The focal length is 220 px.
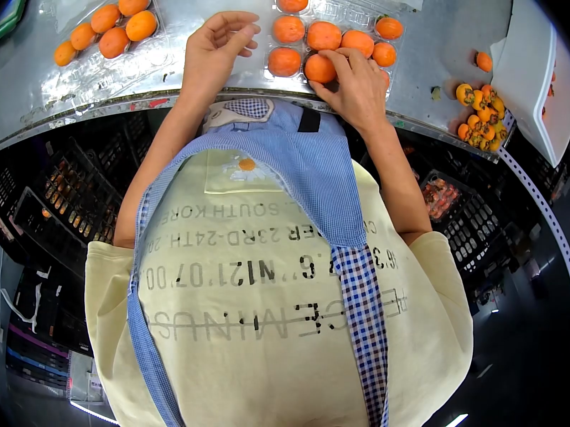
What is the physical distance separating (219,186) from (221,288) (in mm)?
76

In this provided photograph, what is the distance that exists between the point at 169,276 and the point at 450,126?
0.640 meters

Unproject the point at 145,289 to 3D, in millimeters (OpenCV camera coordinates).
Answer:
(-96, 53, 123)

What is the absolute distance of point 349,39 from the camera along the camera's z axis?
241 millimetres

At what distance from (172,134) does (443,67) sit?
0.526 m

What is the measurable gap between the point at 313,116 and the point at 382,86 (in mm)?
115

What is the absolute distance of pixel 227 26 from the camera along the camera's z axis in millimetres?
175

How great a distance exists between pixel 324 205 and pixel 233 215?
0.212 ft

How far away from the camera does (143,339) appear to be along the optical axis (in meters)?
0.111

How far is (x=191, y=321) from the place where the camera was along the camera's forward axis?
4.42 inches

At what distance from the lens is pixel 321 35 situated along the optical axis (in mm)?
231

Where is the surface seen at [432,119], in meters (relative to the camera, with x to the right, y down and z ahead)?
(0.336, -0.209, 0.379)

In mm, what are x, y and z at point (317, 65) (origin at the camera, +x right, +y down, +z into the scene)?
(50, -212, 262)

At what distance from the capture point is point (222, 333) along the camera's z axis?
0.371 ft

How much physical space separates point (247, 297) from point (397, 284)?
0.346 feet

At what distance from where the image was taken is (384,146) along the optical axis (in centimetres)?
27.7

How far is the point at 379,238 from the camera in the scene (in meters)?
0.155

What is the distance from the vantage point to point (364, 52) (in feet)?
0.811
